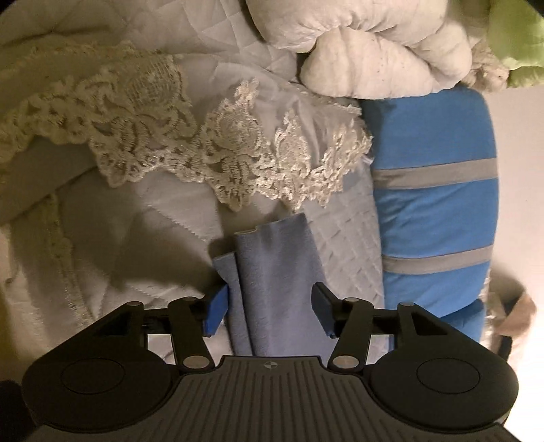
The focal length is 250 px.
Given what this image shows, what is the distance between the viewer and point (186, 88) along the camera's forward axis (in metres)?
0.125

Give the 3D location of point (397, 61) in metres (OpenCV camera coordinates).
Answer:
(0.188, -0.246, 0.281)

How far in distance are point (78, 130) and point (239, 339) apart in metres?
0.160

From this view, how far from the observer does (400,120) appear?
434mm

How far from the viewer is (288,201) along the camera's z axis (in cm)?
22.8

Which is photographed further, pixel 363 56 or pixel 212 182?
pixel 363 56

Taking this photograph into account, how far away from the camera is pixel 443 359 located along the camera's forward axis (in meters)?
0.052

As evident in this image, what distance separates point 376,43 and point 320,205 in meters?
0.245

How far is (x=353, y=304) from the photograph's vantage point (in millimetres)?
94

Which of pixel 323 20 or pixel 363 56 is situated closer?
pixel 323 20

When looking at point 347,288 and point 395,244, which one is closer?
point 347,288

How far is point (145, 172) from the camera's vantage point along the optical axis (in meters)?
0.124

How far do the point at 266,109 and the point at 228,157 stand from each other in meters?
0.063

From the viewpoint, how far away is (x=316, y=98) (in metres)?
0.343

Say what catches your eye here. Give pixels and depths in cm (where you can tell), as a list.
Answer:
- pale blue garment (272,289)
- quilted grey bedspread (343,245): 37.4 cm

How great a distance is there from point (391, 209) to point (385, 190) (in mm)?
47

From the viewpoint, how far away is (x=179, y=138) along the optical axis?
131mm

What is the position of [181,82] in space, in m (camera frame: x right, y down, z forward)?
(-0.052, -0.083, 0.121)
